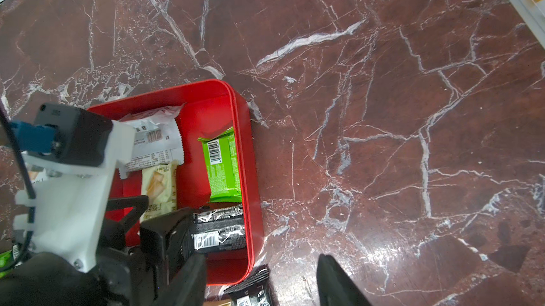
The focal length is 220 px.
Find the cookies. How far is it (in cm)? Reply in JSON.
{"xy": [222, 167], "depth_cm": 24.9}
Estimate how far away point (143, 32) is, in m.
0.31
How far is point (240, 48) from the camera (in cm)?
27.5
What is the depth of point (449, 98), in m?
0.22
